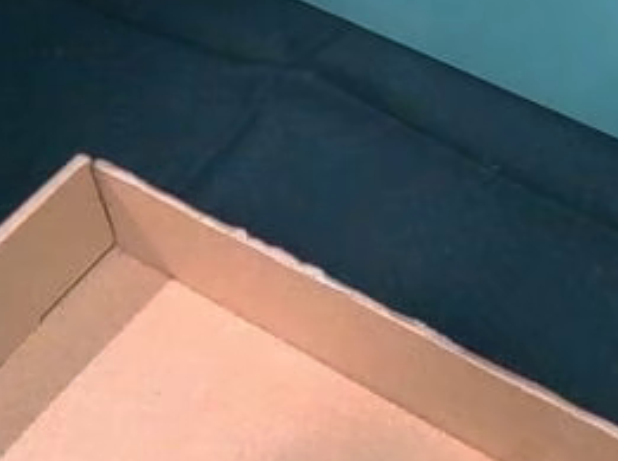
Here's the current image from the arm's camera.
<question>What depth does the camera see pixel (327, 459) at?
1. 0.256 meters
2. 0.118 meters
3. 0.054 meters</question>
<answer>1</answer>
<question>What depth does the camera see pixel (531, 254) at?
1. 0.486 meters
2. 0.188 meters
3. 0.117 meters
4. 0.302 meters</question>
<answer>4</answer>
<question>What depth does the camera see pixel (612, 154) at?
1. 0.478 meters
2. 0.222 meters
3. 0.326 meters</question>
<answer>3</answer>
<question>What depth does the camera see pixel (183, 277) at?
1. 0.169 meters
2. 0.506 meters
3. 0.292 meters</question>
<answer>3</answer>
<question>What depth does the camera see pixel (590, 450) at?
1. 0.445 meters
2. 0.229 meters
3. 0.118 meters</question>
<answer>2</answer>
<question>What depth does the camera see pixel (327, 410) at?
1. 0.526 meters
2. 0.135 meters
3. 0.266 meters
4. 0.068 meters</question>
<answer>3</answer>
